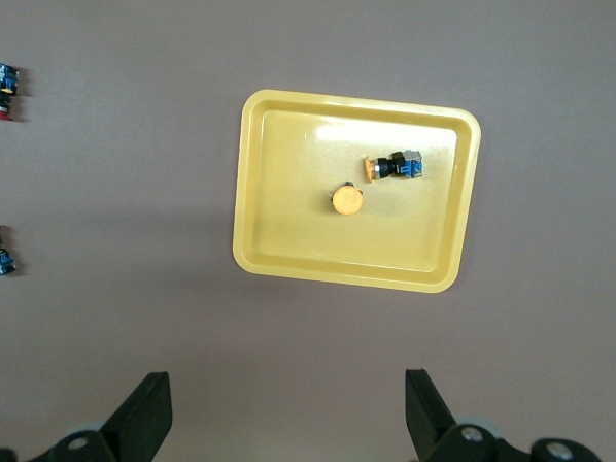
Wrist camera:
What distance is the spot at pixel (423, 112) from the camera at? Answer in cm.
54.4
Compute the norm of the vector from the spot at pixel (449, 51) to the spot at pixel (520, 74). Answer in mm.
105
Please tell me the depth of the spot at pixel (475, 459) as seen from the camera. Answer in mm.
93
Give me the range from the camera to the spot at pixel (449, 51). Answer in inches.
21.6
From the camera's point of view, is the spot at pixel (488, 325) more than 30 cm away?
Yep
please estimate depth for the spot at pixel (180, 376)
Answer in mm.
656
